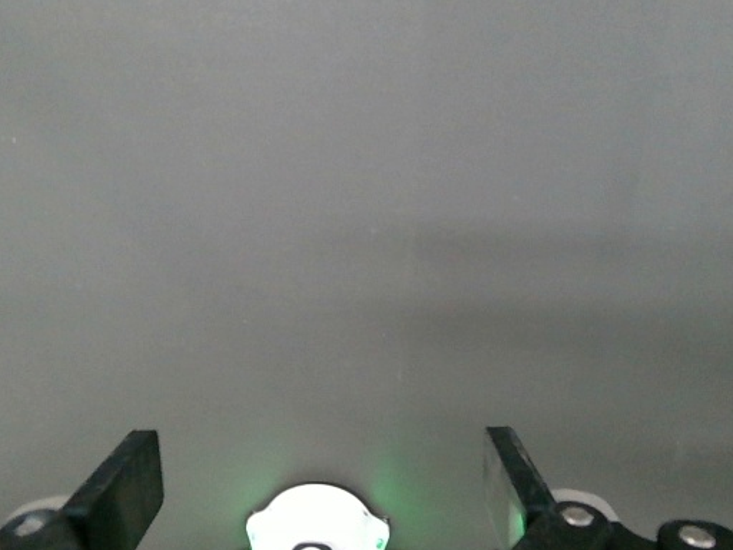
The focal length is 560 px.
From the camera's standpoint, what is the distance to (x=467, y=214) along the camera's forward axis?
59.9 cm

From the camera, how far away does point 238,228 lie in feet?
1.99

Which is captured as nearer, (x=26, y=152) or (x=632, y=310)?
(x=26, y=152)

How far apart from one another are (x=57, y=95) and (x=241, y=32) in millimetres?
202

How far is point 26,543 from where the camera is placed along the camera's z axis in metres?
0.10

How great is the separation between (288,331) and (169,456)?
242mm

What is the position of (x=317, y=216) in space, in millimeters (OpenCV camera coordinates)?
(-54, -63, 600)

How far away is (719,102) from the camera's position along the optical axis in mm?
556

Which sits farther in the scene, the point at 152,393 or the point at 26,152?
the point at 152,393

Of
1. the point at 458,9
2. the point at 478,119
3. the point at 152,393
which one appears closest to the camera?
the point at 458,9

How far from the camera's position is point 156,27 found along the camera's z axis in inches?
20.95

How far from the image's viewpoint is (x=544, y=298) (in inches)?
24.94

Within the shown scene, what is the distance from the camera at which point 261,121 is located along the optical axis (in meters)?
0.56

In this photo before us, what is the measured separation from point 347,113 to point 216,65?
0.455 ft

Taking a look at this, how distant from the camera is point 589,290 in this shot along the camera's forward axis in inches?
24.79

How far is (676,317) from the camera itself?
642 millimetres

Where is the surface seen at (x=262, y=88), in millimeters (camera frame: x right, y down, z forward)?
(-105, -189, 553)

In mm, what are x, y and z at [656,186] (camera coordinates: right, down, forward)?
(308, -94, 588)

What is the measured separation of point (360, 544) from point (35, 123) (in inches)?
24.21

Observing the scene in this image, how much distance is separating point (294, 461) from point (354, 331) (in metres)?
0.20

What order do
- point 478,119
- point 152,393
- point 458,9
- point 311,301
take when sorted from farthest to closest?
point 152,393
point 311,301
point 478,119
point 458,9

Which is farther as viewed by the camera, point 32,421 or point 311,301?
point 32,421

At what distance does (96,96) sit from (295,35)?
21.5 centimetres
